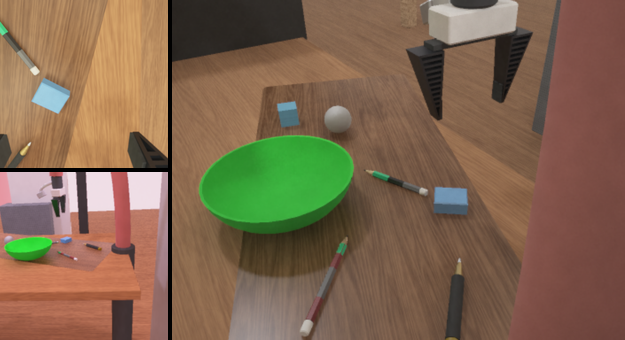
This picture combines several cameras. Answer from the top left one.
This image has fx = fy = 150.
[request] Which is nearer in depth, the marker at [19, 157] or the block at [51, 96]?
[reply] The block.
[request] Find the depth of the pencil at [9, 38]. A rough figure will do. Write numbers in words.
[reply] One hundred seventy-five millimetres.
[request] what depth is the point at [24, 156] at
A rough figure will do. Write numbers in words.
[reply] Two hundred forty-seven millimetres.
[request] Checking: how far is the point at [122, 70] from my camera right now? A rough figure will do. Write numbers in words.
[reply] Two hundred five millimetres.
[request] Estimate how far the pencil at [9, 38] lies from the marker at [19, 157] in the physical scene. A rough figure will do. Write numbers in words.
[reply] One hundred eighty-four millimetres.
